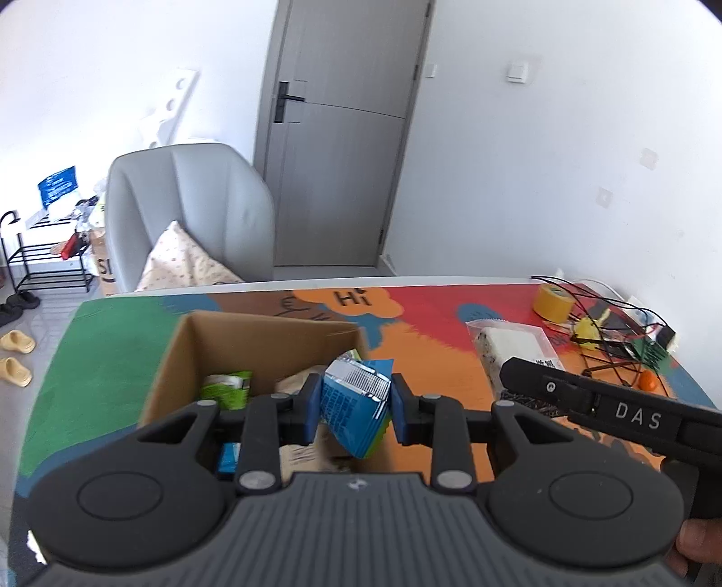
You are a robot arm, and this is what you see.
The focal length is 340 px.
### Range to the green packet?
About 27.8 cm.

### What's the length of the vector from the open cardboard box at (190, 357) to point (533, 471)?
About 28.4 cm.

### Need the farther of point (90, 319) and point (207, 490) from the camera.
Point (90, 319).

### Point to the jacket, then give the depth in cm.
No jacket in this image.

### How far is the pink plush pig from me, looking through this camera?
Can't see any pink plush pig.

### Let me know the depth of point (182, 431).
About 8.3 cm.

